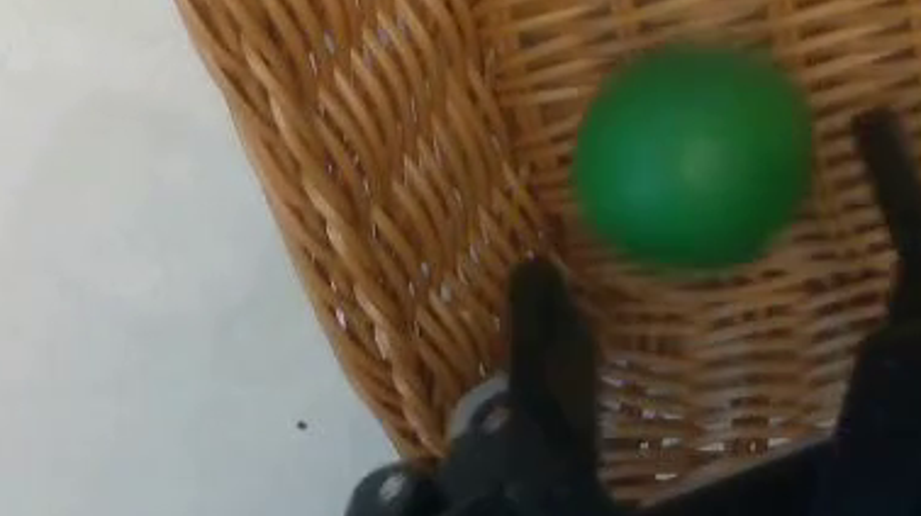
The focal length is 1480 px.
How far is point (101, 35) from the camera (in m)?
0.327
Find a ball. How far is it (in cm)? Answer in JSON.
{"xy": [693, 161], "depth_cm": 24.9}
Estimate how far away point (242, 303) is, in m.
0.363
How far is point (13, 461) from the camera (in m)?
0.412
